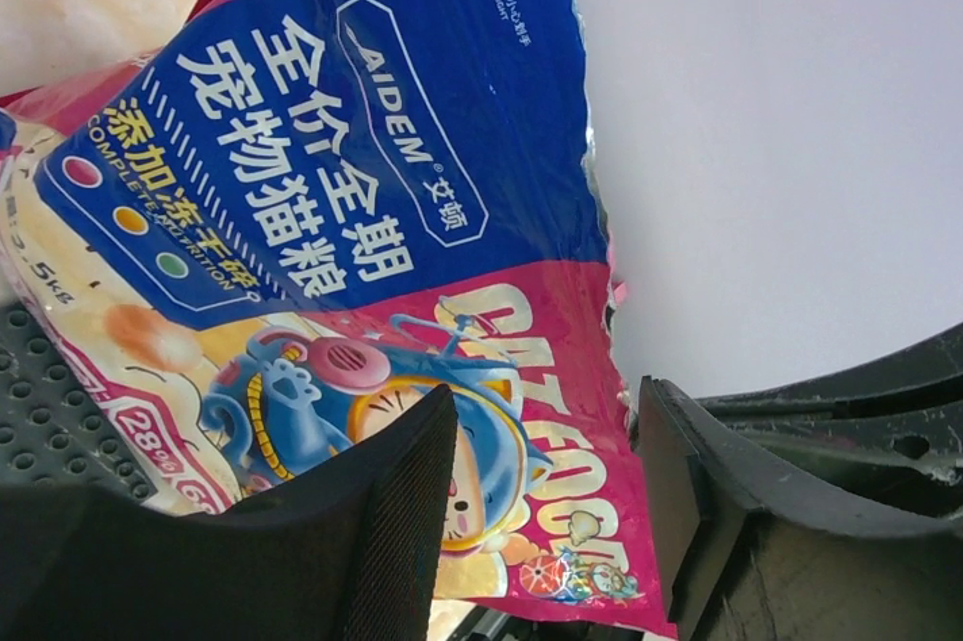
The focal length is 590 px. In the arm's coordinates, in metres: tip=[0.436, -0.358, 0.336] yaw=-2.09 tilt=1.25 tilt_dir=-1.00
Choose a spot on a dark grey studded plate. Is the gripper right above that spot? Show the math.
Dark grey studded plate: pixel (45, 438)
Spot straight below the gripper: (227, 390)
Gap right in the image ≈ -0.027 m
Gap up in the image ≈ -0.026 m
Image right, in the arm's axes = (cos(yaw), sin(yaw)) = (cos(-2.09), sin(-2.09)) = (-0.496, -0.868)
Image up, in the arm's axes = (-sin(yaw), cos(yaw)) = (0.868, -0.496)
Move = gap right × image right + gap up × image up = -0.027 × (-0.496, -0.868) + (-0.026) × (0.868, -0.496) = (-0.009, 0.036) m
Goal = tip + move = (0.436, -0.358) + (-0.009, 0.036) = (0.427, -0.322) m
Distance to move = √((-0.009)² + 0.036²) = 0.037 m
Lined up (within 0.02 m)? 0.037 ≥ 0.02, so no
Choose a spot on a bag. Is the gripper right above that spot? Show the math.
Bag: pixel (288, 208)
Spot straight below the gripper: (227, 390)
Gap right in the image ≈ -0.024 m (measured in the arm's xy plane; from this camera angle, the point appears right of the landing spot)
Gap up in the image ≈ 0.059 m
Image right, in the arm's axes = (cos(yaw), sin(yaw)) = (cos(-2.09), sin(-2.09)) = (-0.496, -0.868)
Image up, in the arm's axes = (-sin(yaw), cos(yaw)) = (0.868, -0.496)
Move = gap right × image right + gap up × image up = -0.024 × (-0.496, -0.868) + 0.059 × (0.868, -0.496) = (0.063, -0.008) m
Goal = tip + move = (0.436, -0.358) + (0.063, -0.008) = (0.499, -0.366) m
Distance to move = √(0.063² + (-0.008)²) = 0.064 m
Lined up (within 0.02 m)? 0.064 ≥ 0.02, so no
